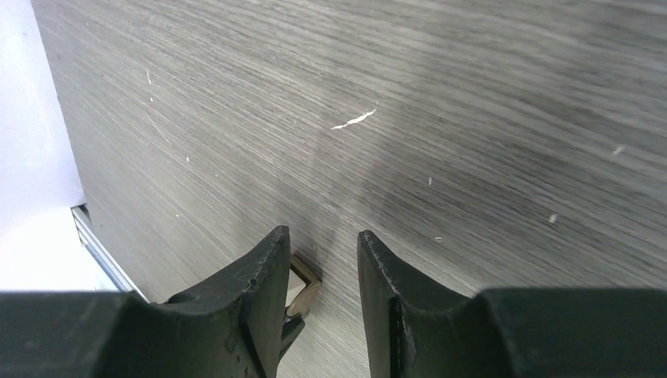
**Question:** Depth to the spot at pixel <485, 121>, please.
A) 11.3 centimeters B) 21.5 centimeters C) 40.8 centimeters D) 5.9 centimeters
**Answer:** A) 11.3 centimeters

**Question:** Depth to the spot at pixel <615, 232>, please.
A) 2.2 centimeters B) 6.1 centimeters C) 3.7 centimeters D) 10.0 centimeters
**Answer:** D) 10.0 centimeters

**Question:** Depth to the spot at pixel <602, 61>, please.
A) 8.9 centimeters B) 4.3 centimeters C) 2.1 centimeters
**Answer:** A) 8.9 centimeters

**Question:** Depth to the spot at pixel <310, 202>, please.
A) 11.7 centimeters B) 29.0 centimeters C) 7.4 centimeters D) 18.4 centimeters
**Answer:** D) 18.4 centimeters

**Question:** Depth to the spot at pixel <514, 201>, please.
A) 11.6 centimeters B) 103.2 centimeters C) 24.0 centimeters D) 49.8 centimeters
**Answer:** A) 11.6 centimeters

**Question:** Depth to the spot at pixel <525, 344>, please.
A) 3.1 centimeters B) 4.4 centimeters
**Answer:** A) 3.1 centimeters

